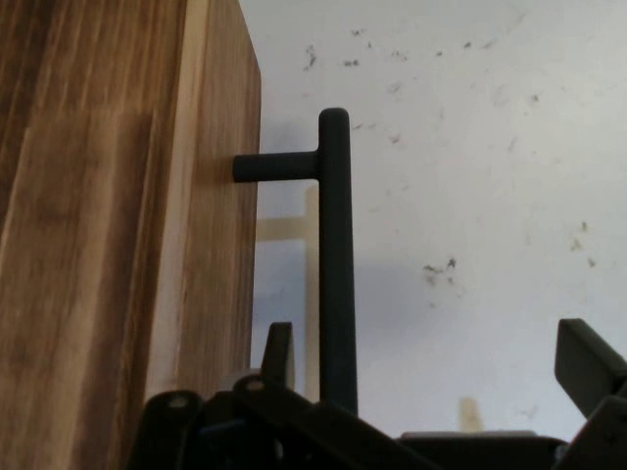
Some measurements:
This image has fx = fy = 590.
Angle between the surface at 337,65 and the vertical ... 90 deg
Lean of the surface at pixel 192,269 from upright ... 2 deg
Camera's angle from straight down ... 26 deg
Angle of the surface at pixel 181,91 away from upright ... 43 deg
